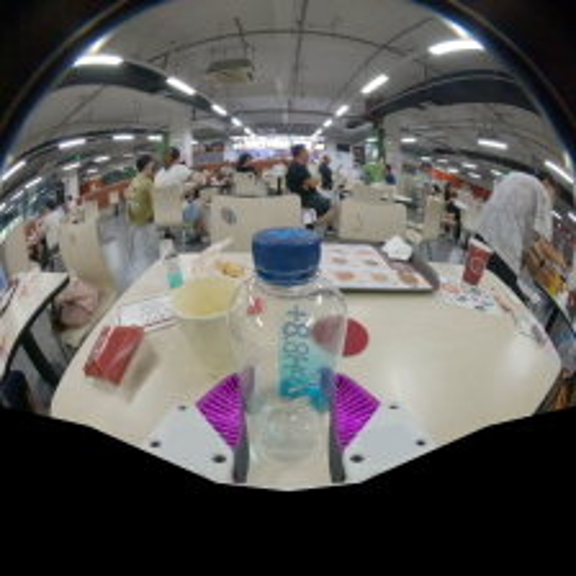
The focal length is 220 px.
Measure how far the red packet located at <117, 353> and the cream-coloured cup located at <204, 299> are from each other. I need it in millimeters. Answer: 155 mm
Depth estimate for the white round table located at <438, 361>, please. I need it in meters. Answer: 0.284 m
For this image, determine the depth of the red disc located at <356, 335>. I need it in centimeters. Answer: 34.2 cm
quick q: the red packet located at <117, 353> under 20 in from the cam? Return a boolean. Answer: true
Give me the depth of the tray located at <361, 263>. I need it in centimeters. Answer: 55.7 cm
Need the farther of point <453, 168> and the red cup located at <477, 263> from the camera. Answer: point <453, 168>
